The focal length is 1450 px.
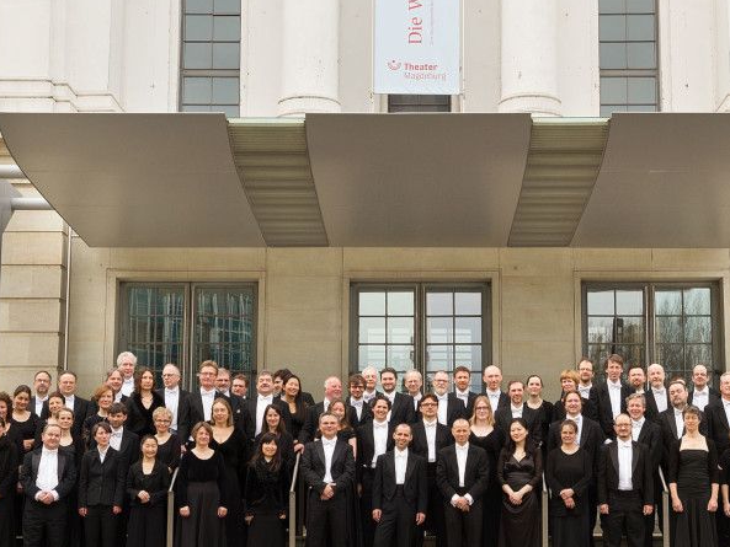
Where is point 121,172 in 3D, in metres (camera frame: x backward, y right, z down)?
(-16.69, -2.79, -1.16)

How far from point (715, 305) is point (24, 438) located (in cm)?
1005

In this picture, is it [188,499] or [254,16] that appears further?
[254,16]

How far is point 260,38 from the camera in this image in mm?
21915

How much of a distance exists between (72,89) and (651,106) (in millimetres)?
8629

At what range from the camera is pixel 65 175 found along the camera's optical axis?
16.7 m

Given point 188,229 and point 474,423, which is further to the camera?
point 188,229

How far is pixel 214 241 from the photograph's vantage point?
19515 mm

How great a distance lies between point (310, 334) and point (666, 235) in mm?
5220

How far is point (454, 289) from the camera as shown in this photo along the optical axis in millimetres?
20981

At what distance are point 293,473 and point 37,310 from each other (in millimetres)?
6295

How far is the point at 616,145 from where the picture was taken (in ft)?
51.9

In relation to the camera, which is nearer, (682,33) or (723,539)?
(723,539)

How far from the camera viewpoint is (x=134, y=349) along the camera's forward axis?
20.9m

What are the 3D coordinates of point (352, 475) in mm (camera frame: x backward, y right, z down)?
(-15442, -131, 2158)

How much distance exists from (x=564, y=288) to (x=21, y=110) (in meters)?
8.14

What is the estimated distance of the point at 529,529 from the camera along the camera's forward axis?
15.2 m

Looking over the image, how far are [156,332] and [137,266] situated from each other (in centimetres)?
100

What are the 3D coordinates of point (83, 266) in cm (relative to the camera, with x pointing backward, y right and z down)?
(-2080, -402, -10)

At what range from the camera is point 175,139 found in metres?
15.9

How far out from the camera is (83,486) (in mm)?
15458
